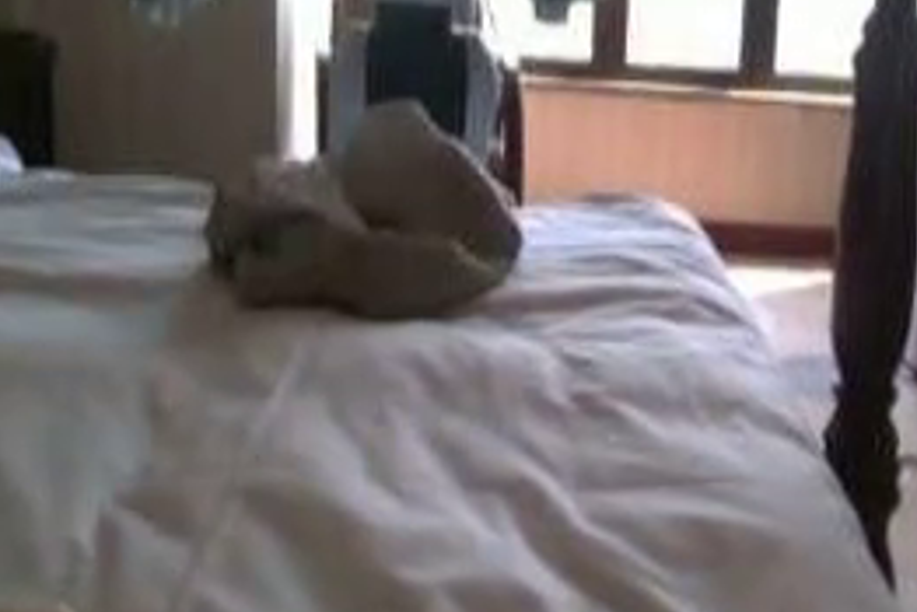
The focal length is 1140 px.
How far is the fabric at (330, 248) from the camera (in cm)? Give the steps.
Physical span: about 29.1 cm
Opposite edges: (240, 292), (486, 173)
Span in the image = sqrt((486 - 240)^2 + (292 - 173)^2) = 273 px
Distance from the camera = focal length * physical span / span in the image = 1140 * 29.1 / 273 = 121.5 cm
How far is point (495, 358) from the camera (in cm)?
98.4
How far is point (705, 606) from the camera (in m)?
0.66
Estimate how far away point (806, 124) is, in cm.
450.4
